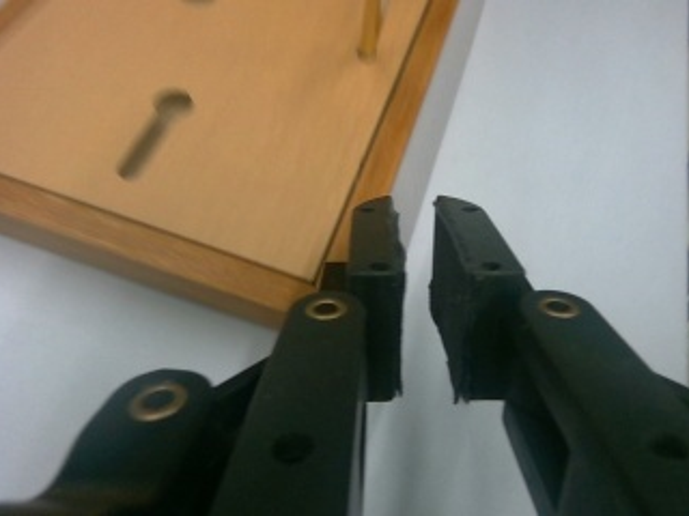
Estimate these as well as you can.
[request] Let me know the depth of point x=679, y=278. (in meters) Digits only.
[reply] 0.144
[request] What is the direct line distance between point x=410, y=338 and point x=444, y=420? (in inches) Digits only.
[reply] 0.9
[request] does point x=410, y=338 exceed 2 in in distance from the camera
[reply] Yes.
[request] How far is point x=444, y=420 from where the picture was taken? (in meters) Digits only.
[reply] 0.119
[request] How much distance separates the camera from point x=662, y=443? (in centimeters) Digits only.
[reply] 4.8
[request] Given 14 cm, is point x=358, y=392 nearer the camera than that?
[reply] Yes.
